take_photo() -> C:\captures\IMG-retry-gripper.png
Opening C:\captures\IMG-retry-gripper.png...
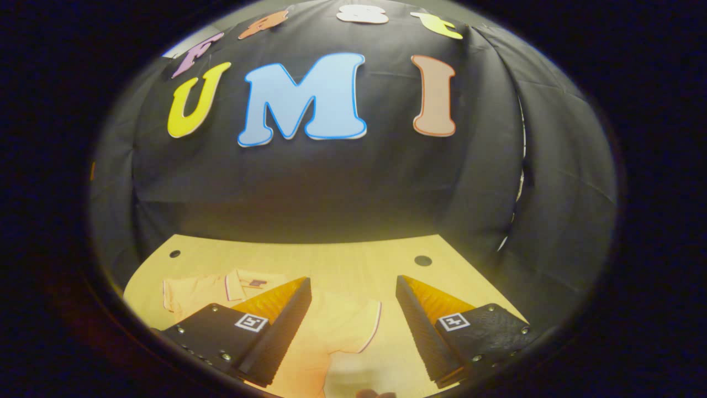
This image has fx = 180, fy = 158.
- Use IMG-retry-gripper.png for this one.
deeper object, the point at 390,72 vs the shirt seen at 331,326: point at 390,72
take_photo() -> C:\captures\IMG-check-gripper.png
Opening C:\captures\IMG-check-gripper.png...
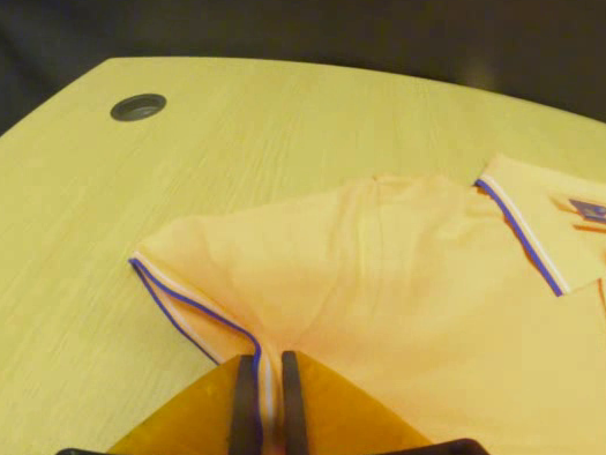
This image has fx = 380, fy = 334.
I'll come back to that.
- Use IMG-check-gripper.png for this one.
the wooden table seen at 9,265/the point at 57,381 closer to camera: point at 57,381
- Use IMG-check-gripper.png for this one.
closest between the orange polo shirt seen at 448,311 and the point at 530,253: orange polo shirt seen at 448,311
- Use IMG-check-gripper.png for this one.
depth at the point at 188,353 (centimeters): 16
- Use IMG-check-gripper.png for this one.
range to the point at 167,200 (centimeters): 23
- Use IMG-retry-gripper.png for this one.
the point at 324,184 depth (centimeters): 56
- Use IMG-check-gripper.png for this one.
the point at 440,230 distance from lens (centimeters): 22
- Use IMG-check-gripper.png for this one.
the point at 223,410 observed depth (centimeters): 10
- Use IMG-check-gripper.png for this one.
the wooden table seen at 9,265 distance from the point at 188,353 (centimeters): 14
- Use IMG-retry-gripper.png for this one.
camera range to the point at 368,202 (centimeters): 58
